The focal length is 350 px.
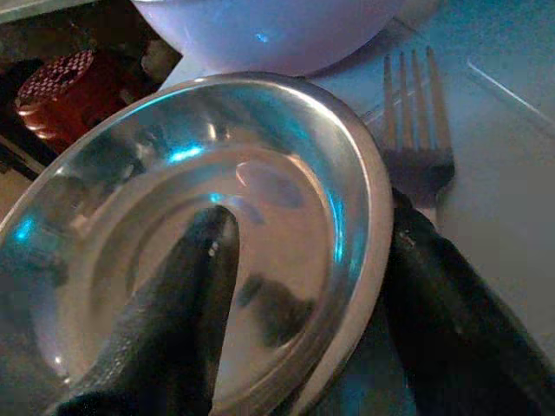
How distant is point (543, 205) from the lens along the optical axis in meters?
0.10

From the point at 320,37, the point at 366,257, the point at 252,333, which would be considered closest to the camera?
the point at 366,257

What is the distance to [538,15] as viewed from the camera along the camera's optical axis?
0.466 feet

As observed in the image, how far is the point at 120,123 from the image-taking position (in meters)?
0.17

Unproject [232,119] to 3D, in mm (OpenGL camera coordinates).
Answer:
(-20, 37, -155)

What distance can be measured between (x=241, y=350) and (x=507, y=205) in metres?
0.09

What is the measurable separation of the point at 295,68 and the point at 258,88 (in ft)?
0.07

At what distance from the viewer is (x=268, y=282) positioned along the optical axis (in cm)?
11.9

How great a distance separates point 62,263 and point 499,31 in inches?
8.17

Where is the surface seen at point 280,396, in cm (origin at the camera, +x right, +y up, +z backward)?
(0.0, -3.5, -6.4)

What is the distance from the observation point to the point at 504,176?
108 mm

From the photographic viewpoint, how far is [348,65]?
0.545ft

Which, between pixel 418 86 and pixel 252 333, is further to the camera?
pixel 418 86

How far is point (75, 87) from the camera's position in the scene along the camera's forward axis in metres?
0.88

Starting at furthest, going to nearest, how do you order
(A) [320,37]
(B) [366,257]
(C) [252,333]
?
(A) [320,37] > (C) [252,333] > (B) [366,257]

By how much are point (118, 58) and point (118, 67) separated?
37 millimetres

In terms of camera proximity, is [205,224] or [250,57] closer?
[205,224]

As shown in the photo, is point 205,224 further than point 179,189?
No

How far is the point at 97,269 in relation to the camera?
6.01 inches

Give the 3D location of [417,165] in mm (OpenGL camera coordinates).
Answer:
(48, 13, -120)

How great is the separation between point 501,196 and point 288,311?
73 millimetres

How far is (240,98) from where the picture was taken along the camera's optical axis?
0.480 feet
